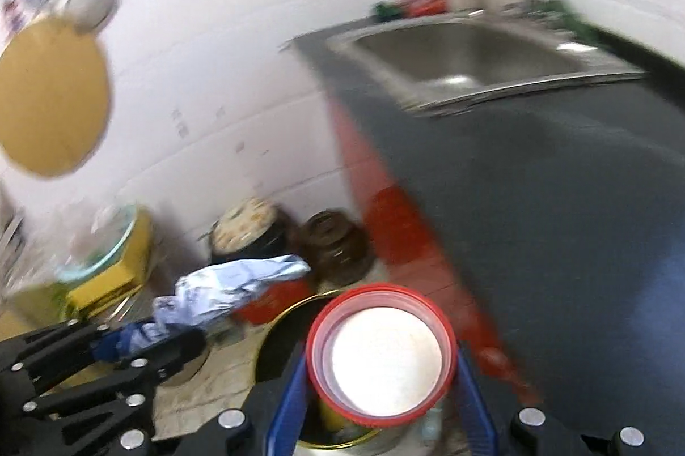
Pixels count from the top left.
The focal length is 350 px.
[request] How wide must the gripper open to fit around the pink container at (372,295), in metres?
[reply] 0.048 metres
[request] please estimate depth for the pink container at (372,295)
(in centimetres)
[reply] 12.1 centimetres
